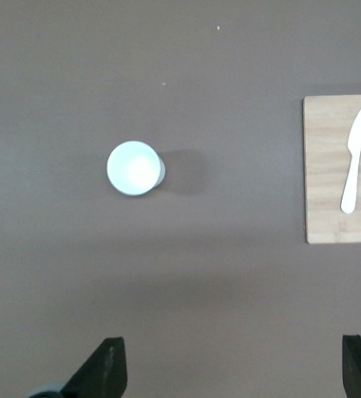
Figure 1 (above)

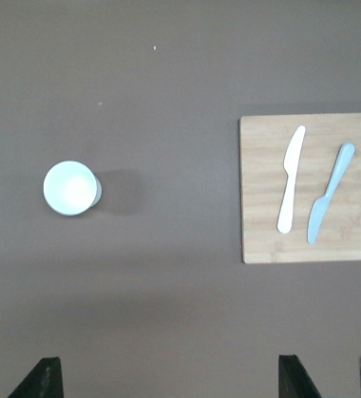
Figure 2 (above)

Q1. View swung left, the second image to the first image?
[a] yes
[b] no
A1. a

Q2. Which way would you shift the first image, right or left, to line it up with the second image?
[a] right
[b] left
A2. b

